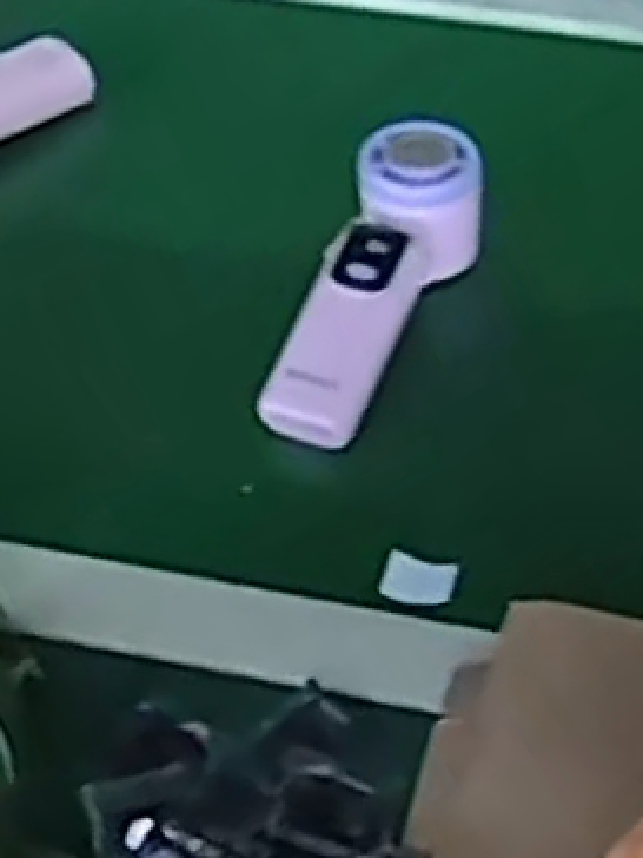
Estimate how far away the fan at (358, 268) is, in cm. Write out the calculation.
Edge pixels: (452, 123), (318, 449)
Real size ≈ 16.0 cm
Size in pixels = √((452 − 318)² + (449 − 123)²) = 352 px
Focal length ≈ 1480 px
Depth = focal length × real size / size in pixels = 1480 × 16.0 / 352 = 67.3 cm
